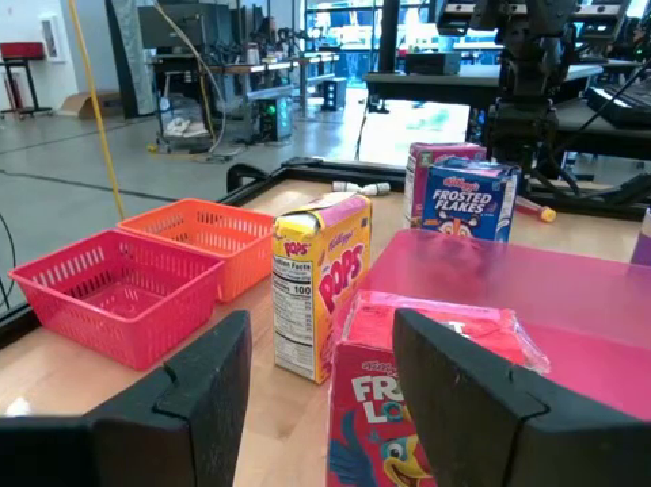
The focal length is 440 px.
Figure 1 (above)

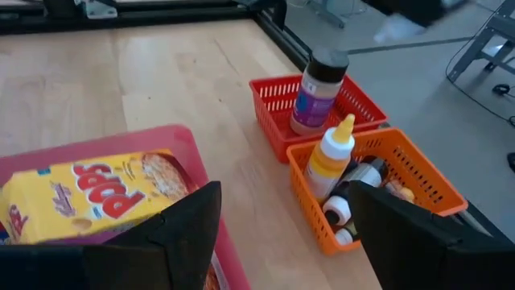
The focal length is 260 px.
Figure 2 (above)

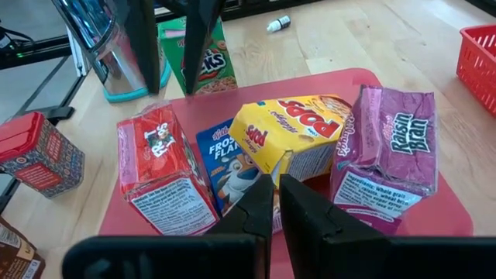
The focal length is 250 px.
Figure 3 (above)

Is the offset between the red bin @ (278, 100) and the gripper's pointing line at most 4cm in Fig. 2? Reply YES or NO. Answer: YES
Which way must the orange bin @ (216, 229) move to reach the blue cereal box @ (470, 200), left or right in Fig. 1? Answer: right
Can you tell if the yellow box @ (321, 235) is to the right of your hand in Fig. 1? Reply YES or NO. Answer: YES
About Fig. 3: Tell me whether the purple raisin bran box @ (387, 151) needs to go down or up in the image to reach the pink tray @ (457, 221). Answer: down
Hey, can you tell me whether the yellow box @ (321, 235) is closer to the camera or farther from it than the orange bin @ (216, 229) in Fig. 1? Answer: closer
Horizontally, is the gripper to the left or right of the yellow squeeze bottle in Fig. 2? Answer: left
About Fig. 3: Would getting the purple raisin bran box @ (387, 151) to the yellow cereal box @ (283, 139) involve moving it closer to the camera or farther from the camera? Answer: farther
